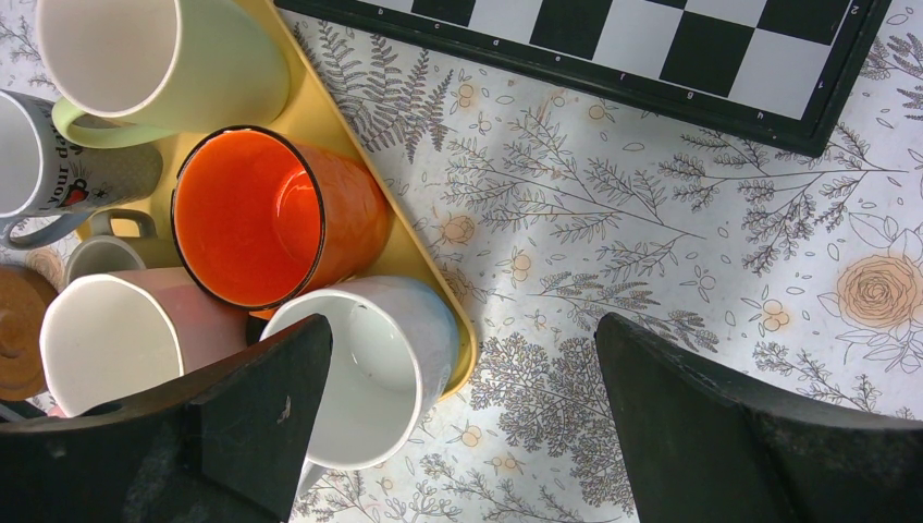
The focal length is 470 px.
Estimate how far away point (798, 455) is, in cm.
6.0
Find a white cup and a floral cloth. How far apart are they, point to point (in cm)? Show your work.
White cup: at (136, 329), depth ≈ 23.9 cm
Floral cloth: at (594, 209), depth ≈ 27.6 cm
Offset across the image ≈ 25.3 cm
Depth offset = 27.6 - 23.9 = 3.7 cm
Straight-line distance = √(offset across the image² + depth offset²) = √(25.3² + 3.7²) = 25.6 cm
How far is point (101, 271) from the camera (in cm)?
29.2
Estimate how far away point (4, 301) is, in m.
0.37
